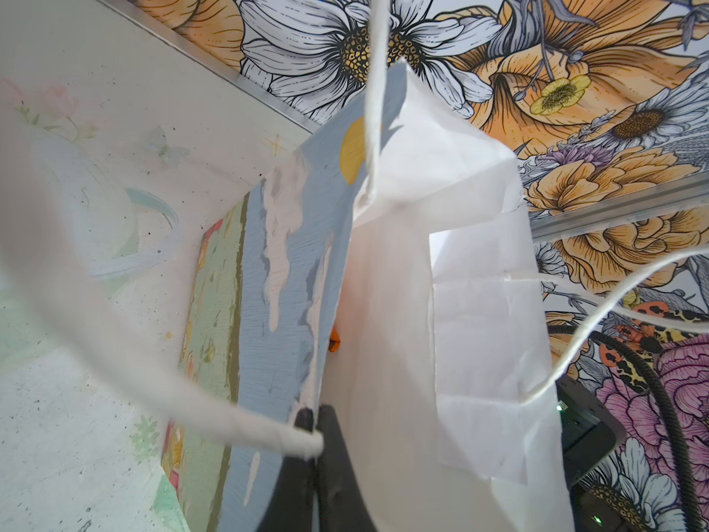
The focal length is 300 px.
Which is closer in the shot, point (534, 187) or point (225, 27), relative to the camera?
point (225, 27)

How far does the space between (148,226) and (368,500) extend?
0.292 metres

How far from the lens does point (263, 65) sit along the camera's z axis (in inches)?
15.58

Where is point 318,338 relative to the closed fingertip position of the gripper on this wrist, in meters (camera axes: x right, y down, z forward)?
(0.001, -0.026, 0.002)

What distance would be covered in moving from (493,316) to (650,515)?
0.638 m

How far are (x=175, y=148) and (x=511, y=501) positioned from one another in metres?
0.388

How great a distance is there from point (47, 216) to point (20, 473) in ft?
0.612

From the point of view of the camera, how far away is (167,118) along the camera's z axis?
310 millimetres

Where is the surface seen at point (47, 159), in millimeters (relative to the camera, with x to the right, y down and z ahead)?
(-275, -89, 232)

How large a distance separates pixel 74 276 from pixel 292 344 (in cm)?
25.3

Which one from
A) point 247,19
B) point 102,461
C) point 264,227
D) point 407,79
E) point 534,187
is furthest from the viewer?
point 534,187

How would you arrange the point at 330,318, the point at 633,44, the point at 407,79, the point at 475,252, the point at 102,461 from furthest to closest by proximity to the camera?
the point at 633,44 → the point at 102,461 → the point at 475,252 → the point at 407,79 → the point at 330,318

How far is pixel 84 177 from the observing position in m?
0.248

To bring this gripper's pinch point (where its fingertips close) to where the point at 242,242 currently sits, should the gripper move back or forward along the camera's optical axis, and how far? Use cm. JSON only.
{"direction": "forward", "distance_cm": 8.8}

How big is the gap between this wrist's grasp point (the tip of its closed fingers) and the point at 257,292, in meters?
0.072

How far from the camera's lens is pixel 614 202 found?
659 millimetres

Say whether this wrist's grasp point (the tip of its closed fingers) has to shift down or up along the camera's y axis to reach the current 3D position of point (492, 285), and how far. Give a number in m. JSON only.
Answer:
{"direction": "up", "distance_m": 0.038}

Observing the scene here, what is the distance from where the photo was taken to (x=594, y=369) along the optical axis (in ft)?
2.109

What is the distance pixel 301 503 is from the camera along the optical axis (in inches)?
2.43

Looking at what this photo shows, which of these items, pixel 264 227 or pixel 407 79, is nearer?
pixel 407 79

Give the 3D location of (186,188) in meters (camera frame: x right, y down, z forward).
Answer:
(-0.188, -0.081, 0.310)

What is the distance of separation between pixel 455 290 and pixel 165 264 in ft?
0.882

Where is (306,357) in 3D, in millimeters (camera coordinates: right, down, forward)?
(-17, 29, 100)

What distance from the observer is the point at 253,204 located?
0.182 m

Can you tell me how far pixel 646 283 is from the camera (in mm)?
624

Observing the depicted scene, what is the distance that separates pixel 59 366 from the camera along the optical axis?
216mm

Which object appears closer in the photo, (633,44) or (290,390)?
(290,390)
